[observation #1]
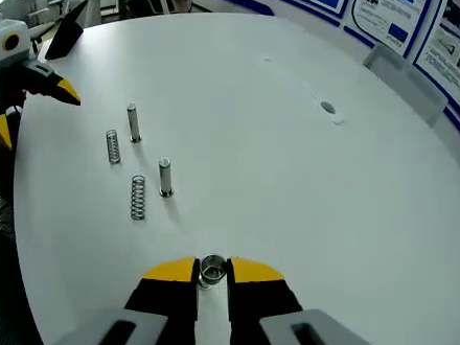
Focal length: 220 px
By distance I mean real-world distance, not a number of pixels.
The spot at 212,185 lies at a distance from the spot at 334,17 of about 93.5 inches.
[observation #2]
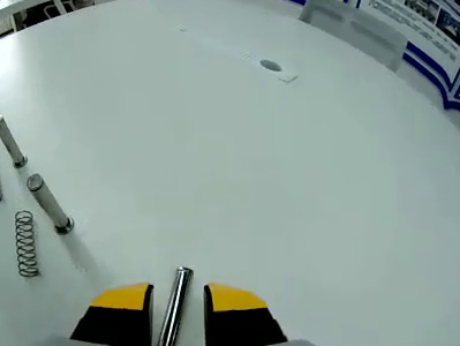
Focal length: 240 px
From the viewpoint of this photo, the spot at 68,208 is 6.4 inches away.
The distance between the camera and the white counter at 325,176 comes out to 9.7 inches.
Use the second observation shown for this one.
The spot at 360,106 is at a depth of 15.0 inches.
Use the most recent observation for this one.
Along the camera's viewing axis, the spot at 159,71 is 12.6 inches out.
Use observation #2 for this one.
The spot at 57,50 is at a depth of 13.3 inches.
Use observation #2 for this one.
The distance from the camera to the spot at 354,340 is 5.6 inches.
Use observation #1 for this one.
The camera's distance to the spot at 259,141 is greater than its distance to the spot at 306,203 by 2.0 inches.
